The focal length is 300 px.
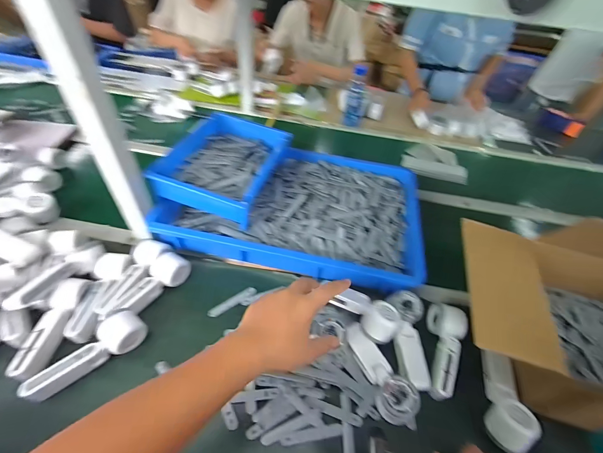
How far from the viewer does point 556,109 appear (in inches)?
60.40

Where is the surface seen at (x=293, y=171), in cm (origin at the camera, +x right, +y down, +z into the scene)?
(-2.1, -14.5, 79.8)

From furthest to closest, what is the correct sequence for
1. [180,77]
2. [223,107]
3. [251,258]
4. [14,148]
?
1. [180,77]
2. [223,107]
3. [14,148]
4. [251,258]

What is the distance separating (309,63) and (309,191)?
0.80 metres

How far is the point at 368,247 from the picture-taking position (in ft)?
2.17

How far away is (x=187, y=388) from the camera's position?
294 millimetres

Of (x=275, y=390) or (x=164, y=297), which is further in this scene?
(x=164, y=297)

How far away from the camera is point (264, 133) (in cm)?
78.3

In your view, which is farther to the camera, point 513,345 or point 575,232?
point 575,232

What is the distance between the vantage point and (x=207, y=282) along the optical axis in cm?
63.3

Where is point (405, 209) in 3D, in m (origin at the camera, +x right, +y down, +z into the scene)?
(0.258, -0.042, 0.743)

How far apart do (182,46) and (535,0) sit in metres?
1.51

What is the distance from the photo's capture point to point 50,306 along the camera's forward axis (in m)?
0.54

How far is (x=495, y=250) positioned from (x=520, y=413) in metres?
0.34

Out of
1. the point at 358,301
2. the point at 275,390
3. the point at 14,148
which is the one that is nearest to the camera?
the point at 275,390

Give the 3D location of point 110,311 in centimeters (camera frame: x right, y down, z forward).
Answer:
(-33.7, 14.9, 53.8)

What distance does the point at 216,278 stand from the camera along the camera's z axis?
2.096 feet

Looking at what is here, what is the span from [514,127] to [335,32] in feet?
3.08

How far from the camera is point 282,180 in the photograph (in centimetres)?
77.4

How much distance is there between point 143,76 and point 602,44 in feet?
7.12

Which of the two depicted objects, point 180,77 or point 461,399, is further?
point 180,77

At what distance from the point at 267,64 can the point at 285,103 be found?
28.2cm

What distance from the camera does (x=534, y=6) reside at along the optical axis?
301 mm
